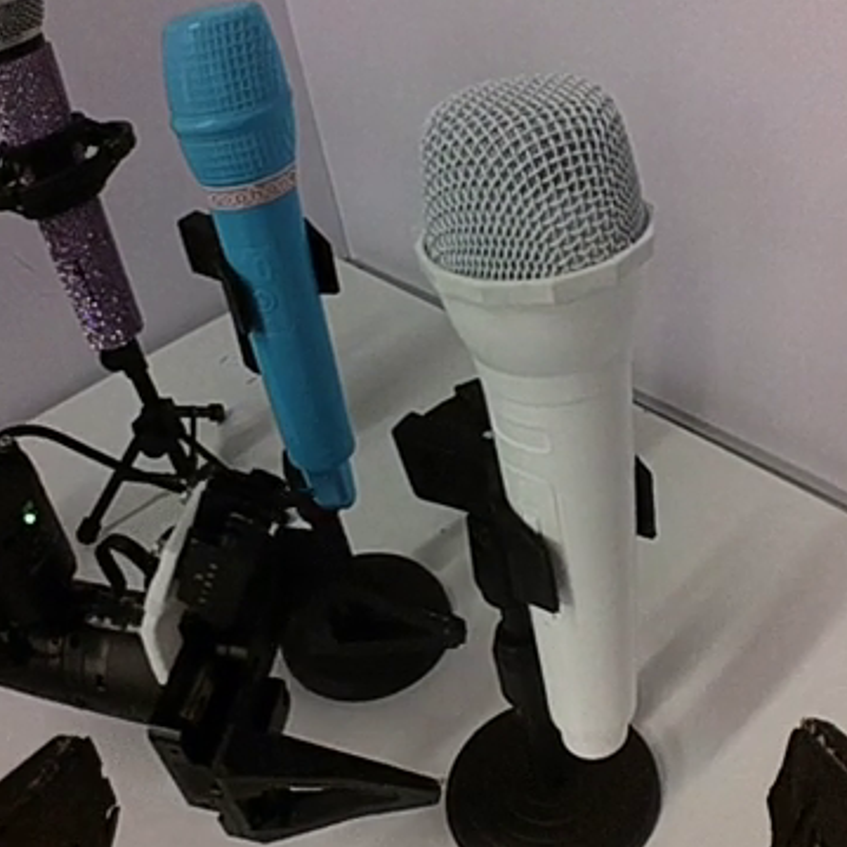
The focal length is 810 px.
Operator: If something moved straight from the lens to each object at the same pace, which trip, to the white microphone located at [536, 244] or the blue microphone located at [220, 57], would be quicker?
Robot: the white microphone
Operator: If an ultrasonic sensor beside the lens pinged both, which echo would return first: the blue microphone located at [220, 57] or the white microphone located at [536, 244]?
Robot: the white microphone
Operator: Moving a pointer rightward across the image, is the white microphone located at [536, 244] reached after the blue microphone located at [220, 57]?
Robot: yes
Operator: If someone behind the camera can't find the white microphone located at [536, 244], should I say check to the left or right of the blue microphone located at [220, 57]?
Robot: right
